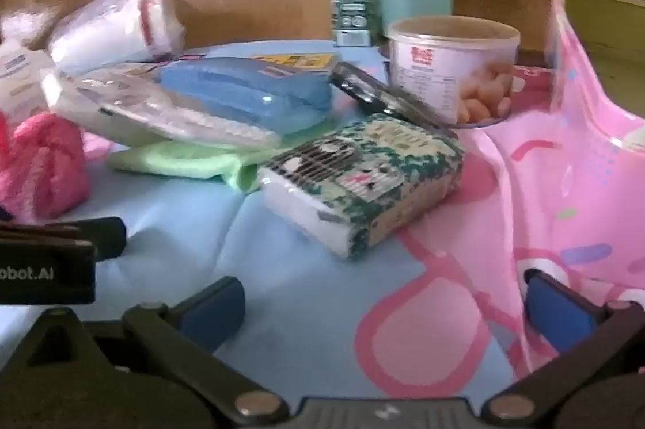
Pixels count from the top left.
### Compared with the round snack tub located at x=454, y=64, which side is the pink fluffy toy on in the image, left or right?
left

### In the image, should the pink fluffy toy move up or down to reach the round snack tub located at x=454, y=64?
up

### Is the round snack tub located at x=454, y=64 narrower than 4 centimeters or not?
No.

